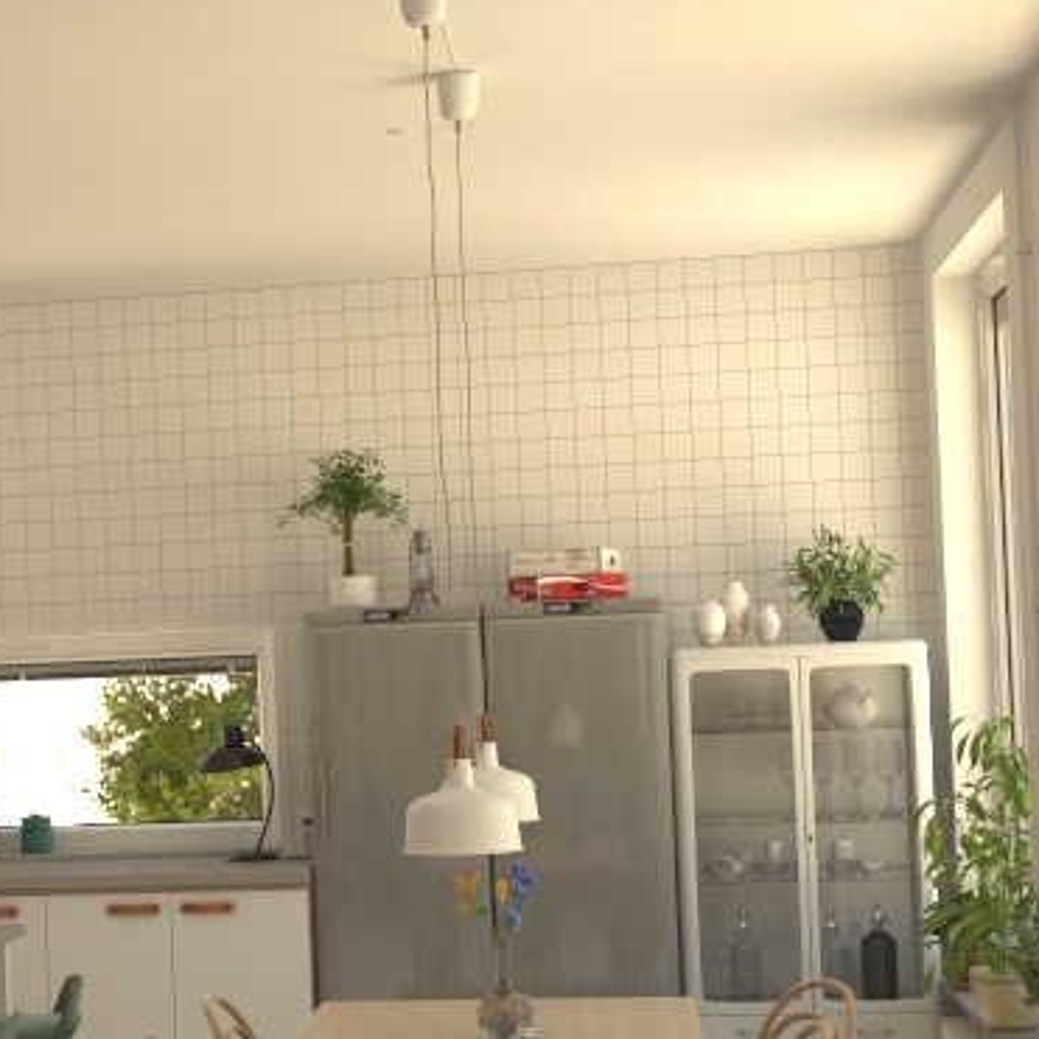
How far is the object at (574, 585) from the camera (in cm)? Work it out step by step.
Edge pixels: (506, 590), (626, 585)
Physical size ≈ 39.4 cm
Apparent size = √((626 − 506)² + (590 − 585)²) = 120 px
Focal length ≈ 2480 px
Distance = focal length × physical size / apparent size = 2480 × 39.4 / 120 = 814.3 cm
